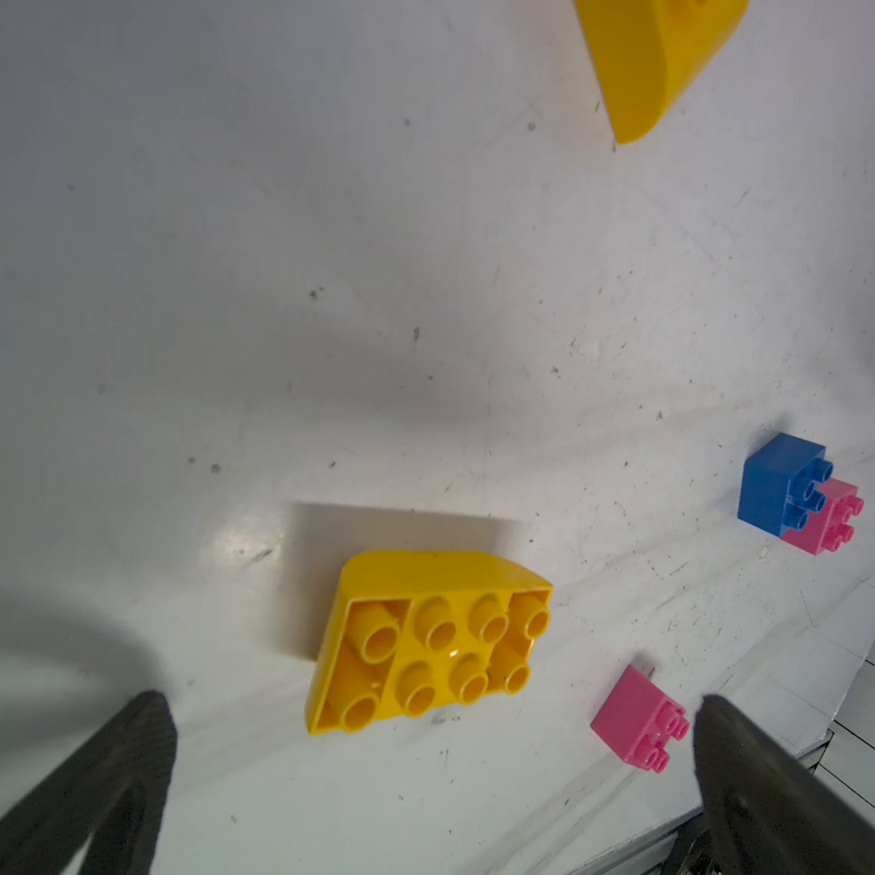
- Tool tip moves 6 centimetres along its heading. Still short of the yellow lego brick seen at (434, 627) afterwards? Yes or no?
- No
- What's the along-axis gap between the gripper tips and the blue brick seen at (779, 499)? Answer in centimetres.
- I'd say 12.2 centimetres.
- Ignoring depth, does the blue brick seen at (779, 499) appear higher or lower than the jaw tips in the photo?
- The blue brick seen at (779, 499) is higher in the photo.
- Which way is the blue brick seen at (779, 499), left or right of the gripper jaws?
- Looks like right.
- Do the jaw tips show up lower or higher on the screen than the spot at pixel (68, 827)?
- In the shot, the jaw tips appear higher than the spot at pixel (68, 827).
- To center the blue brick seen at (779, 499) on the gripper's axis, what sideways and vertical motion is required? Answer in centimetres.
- The gripper should go 15.2 centimetres right and 3.3 centimetres down.
